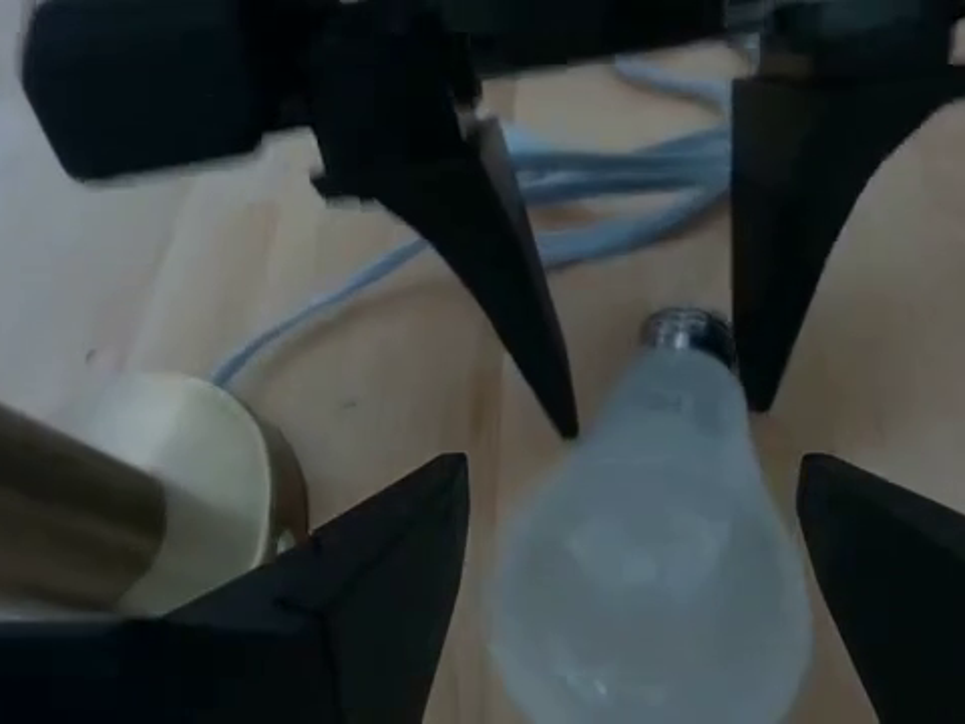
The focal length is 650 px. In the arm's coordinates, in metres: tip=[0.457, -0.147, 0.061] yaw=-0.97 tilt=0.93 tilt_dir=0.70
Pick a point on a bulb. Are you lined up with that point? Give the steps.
Bulb: at (654, 626)
Where the gripper would land, going straight down: (636, 511)
Offset right in the image ≈ 0.002 m
Offset up in the image ≈ -0.021 m
Image right, in the arm's axes = (cos(yaw), sin(yaw)) = (cos(-0.97), sin(-0.97)) = (0.565, -0.825)
Image up, in the arm's axes = (-sin(yaw), cos(yaw)) = (0.825, 0.565)
Move = offset right × image right + offset up × image up = 0.002 × (0.565, -0.825) + (-0.021) × (0.825, 0.565) = (-0.016, -0.014) m
Target = tip + move = (0.457, -0.147) + (-0.016, -0.014) = (0.441, -0.161) m
Distance to move = √((-0.016)² + (-0.014)²) = 0.021 m
Lined up (within 0.02 m)? 0.021 ≥ 0.02, so no
